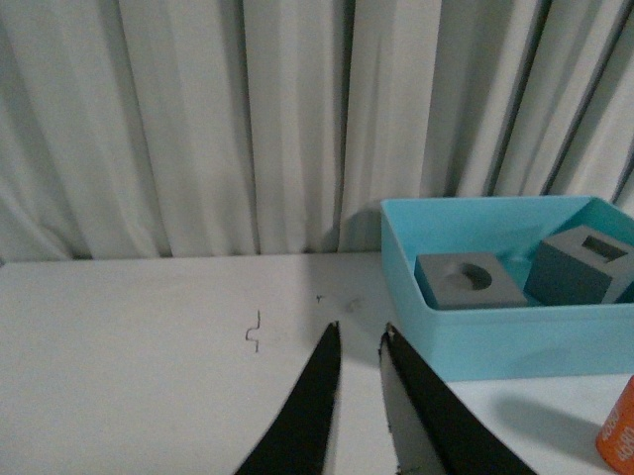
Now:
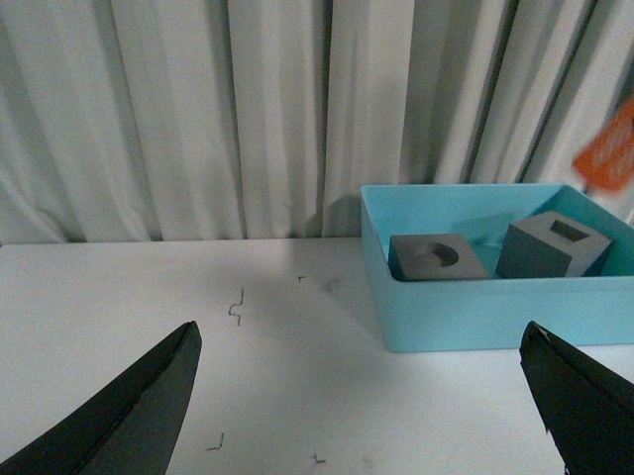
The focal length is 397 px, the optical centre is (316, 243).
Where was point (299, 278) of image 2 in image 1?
[318, 298]
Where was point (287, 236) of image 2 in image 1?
[303, 251]
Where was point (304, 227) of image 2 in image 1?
[320, 241]
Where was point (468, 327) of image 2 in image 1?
[506, 354]
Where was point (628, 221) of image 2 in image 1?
out of view
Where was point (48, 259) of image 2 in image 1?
[50, 277]
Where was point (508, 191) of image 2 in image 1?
[536, 204]
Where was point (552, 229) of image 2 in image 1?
[585, 245]
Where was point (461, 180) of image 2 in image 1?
[485, 192]
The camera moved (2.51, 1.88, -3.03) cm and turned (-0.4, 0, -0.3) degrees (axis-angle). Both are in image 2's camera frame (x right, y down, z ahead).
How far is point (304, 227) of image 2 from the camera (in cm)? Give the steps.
Match in image 1: (320, 241)
Lens distortion: small
Without the rotation = (320, 241) rotated by (0.4, 0, 0.3) degrees = (320, 238)
Shift in x = 320 − 304 = 16 px
Pixels from centre = 320 − 316 = 4 px
Depth = (focal length × move right − pixels from centre × move ahead) / shift = (397 × 2.51 − 4 × (-3.03)) / 16 = (996.47 − (-12.12)) / 16 = 1008.59 / 16 = 63.0 cm
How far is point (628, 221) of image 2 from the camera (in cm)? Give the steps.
Match in image 1: out of view, so can't triangulate
Estimated depth ≈ 65.1 cm
